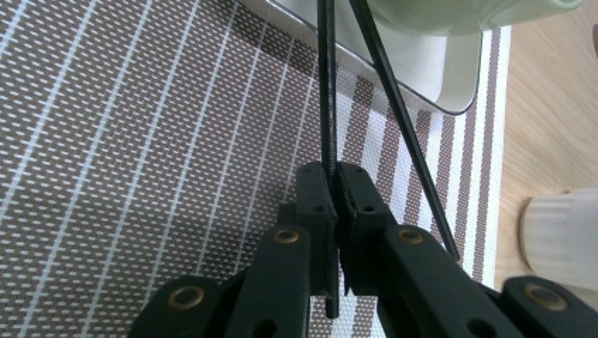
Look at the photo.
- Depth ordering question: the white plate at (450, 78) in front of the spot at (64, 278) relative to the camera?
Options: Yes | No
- No
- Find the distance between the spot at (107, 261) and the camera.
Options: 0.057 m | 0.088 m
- 0.088 m
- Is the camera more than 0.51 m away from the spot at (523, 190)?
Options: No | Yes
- No
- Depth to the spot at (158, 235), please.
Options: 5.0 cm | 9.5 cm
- 9.5 cm
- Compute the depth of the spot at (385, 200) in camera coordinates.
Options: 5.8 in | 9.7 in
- 5.8 in
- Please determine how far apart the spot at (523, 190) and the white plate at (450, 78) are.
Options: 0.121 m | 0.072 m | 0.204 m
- 0.121 m
